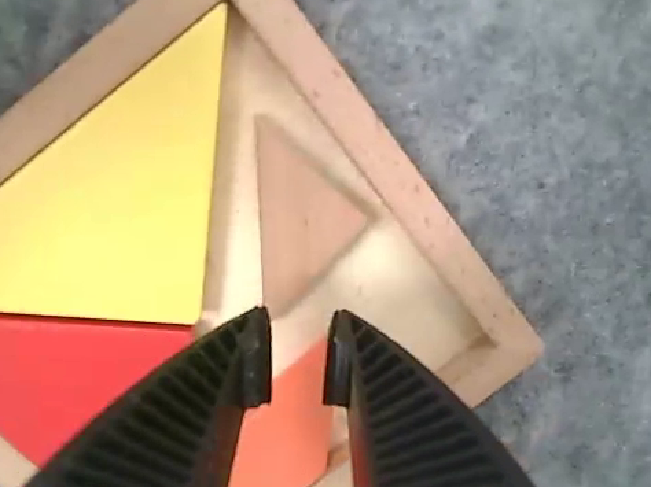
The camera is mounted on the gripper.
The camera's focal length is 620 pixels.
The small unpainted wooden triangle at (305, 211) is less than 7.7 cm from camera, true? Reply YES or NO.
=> NO
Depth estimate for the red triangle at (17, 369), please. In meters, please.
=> The red triangle at (17, 369) sits about 0.138 m away.
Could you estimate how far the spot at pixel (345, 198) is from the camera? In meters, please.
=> The spot at pixel (345, 198) sits about 0.147 m away.
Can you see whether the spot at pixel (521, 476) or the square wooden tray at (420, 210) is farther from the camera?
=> That would be the square wooden tray at (420, 210).
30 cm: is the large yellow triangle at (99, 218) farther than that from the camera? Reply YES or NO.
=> NO
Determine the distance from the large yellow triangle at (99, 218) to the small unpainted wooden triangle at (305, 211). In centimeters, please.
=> That's roughly 4.6 cm.
